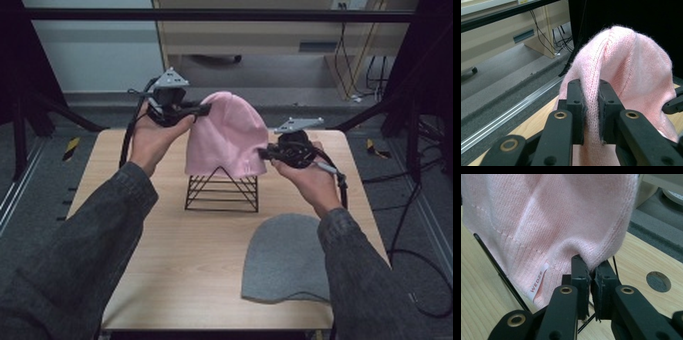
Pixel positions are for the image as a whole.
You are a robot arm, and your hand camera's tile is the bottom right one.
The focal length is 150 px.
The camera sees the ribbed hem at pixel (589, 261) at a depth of 9.4 cm.
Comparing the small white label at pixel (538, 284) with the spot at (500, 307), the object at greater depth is the spot at (500, 307).
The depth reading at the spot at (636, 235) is 123.5 cm.
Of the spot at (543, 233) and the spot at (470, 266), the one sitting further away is the spot at (470, 266).
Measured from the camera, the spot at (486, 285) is 29.8 cm away.
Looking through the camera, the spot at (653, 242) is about 118.0 cm away.
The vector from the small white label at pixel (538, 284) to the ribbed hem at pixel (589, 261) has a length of 9.2 cm.
